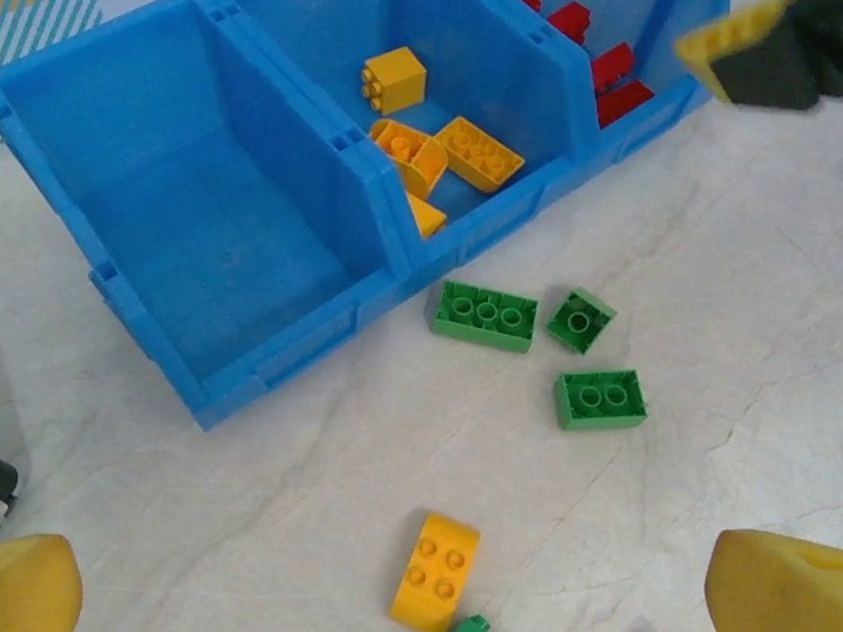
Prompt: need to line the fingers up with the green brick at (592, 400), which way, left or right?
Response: That's right.

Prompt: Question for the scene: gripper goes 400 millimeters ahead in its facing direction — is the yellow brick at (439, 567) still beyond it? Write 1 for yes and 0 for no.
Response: 0

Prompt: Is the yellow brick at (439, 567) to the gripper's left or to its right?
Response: My answer: right.

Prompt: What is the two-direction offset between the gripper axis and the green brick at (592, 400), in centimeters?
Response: Go 12.7 centimeters right and 13.7 centimeters down.

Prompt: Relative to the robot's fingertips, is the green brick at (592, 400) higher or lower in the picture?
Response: In the picture, the green brick at (592, 400) appears higher than the robot's fingertips.

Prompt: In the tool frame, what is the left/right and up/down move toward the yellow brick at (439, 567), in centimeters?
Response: Go 2.8 centimeters right and 19.1 centimeters down.

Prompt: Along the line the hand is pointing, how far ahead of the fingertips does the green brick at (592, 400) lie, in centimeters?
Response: 26.1 centimeters forward.

